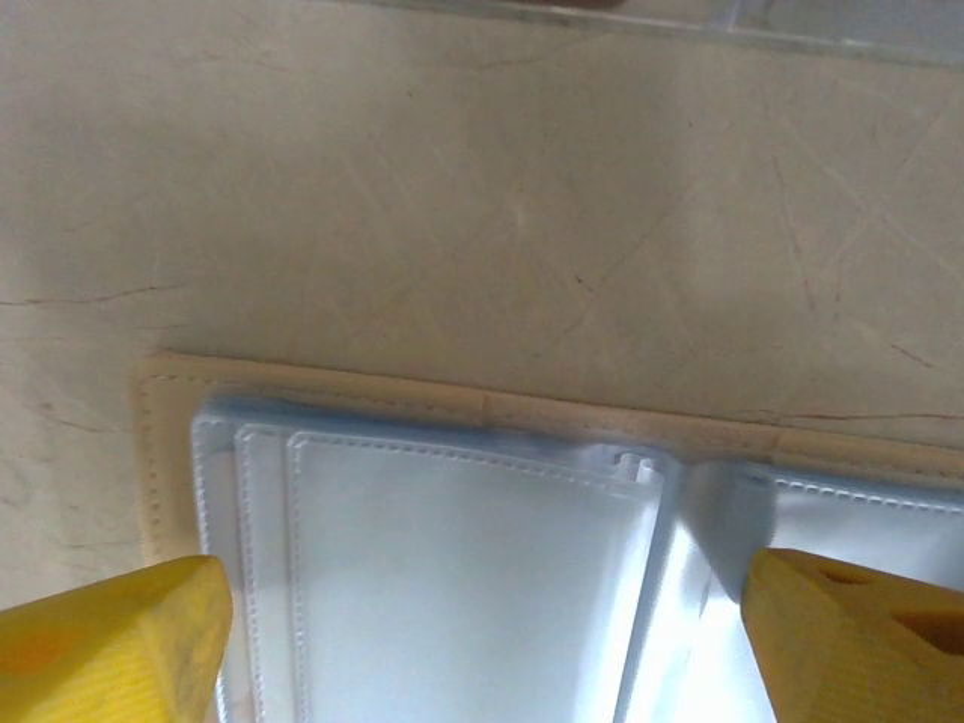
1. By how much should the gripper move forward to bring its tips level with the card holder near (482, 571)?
0.8 centimeters
